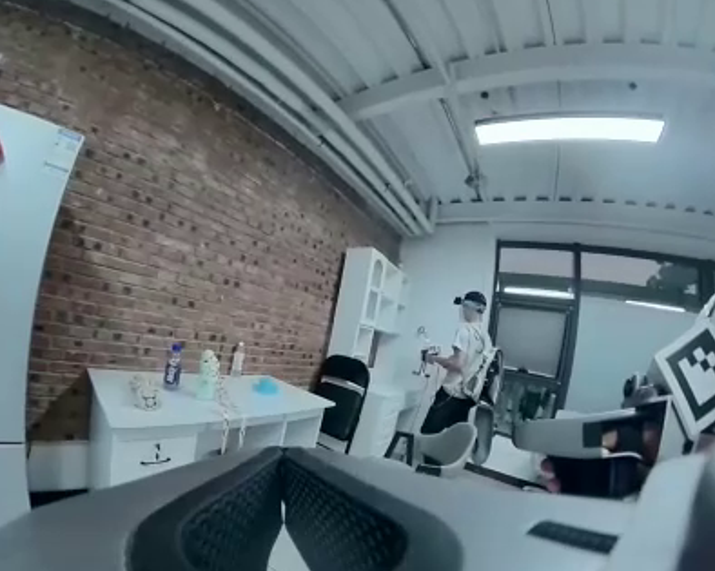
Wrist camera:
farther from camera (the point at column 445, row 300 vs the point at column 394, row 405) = The point at column 445, row 300.
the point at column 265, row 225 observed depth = 174 cm.
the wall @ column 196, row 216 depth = 130 cm.
